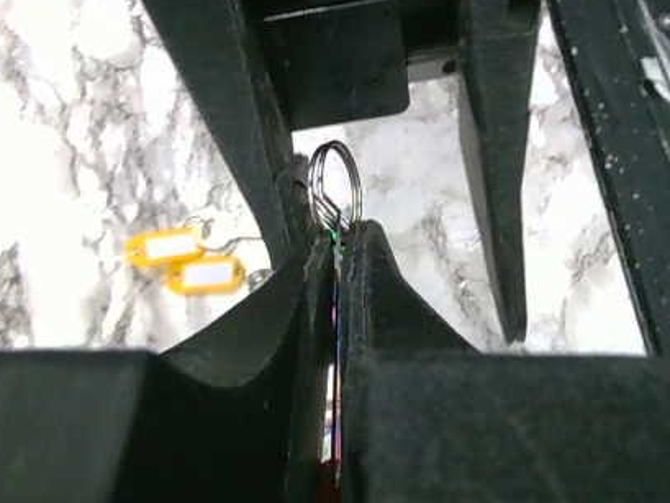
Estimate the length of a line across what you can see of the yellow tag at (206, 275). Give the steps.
Real span ≈ 4.9 cm
Endpoints: (165, 278), (244, 273)
Span in the image = sqrt((244 - 165)^2 + (278 - 273)^2) = 79 px
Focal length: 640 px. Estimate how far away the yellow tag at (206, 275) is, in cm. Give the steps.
Distance from the camera = focal length * real span / span in the image = 640 * 4.9 / 79 = 39.7 cm
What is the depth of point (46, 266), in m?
0.396
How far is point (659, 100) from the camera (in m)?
0.444
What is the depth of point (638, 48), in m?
0.464
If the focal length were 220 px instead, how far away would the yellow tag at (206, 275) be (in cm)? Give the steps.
Distance from the camera = focal length * real span / span in the image = 220 * 4.9 / 79 = 13.6 cm
